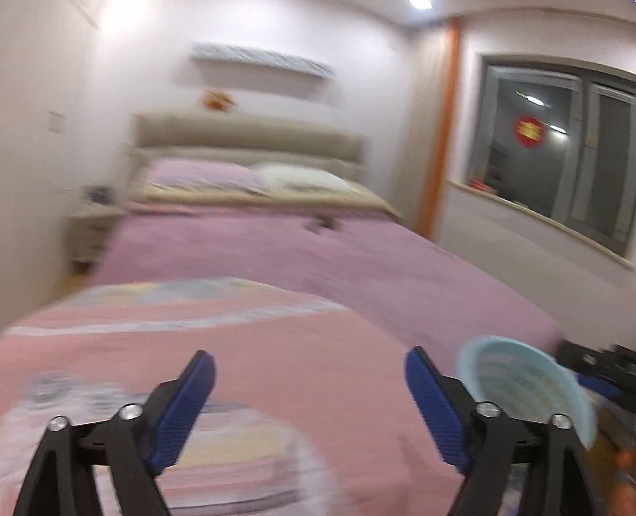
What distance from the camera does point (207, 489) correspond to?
139 mm

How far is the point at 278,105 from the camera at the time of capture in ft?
6.90

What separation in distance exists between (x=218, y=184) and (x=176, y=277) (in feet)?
2.92

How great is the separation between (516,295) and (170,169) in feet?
6.47

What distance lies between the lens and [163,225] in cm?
118.2

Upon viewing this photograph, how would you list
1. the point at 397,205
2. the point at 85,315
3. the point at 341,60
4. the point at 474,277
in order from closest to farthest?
the point at 85,315
the point at 474,277
the point at 341,60
the point at 397,205

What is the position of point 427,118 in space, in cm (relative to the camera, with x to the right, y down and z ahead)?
(98.6, -126.6, 222.9)

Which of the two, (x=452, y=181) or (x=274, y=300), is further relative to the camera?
(x=452, y=181)

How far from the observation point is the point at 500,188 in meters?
1.88

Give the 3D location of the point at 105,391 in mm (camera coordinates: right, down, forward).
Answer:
(-191, 115, 182)

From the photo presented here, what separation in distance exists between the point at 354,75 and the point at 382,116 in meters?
0.49

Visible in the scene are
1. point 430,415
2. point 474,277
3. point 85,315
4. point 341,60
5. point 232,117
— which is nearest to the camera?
point 430,415

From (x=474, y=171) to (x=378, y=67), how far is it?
4.383ft

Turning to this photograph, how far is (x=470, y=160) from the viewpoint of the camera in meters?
2.08

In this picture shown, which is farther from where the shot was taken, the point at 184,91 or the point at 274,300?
the point at 184,91

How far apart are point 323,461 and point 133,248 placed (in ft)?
3.37

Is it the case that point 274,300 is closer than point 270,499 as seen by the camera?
No

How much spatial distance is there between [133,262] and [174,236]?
0.29 m

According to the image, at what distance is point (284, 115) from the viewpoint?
2.16 m

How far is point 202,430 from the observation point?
7.08 inches

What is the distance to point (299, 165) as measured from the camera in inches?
84.75

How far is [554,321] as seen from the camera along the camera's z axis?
920 mm

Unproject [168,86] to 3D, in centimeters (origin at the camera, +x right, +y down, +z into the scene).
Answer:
(-111.9, -133.6, 168.3)
